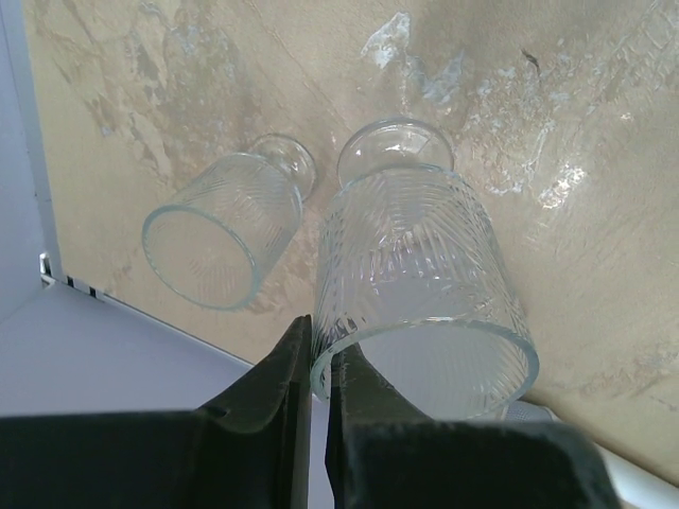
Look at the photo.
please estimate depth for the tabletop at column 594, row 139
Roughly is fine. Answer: 0.23 m
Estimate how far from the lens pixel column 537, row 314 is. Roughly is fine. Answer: 0.32 m
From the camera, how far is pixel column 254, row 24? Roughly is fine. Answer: 0.25 m
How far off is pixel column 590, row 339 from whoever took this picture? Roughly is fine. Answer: 0.32 m
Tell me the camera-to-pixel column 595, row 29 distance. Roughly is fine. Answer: 0.21 m
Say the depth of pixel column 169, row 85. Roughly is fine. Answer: 0.29 m
